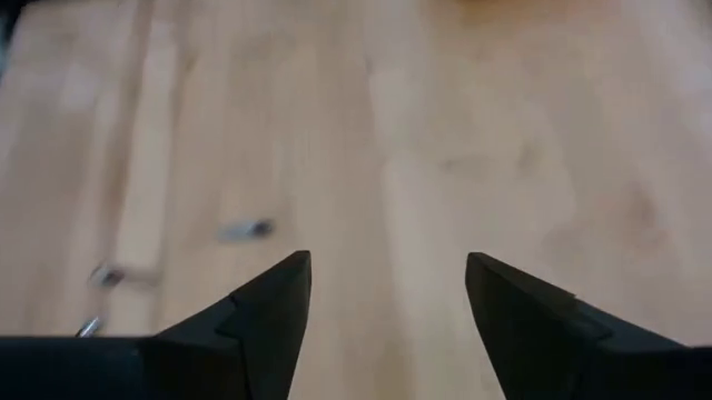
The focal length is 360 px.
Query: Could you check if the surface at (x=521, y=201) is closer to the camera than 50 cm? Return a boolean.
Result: true
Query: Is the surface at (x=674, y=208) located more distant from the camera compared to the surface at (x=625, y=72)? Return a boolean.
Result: false
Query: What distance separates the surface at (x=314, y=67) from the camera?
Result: 34.7 cm
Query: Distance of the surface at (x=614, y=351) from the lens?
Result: 5.5 cm
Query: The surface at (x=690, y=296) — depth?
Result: 22.9 cm
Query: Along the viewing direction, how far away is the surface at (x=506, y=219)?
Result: 26.6 cm
